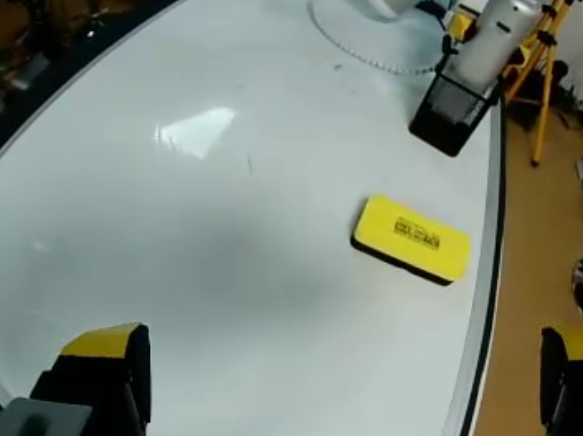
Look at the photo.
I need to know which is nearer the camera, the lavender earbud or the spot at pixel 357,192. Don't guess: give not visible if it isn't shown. not visible
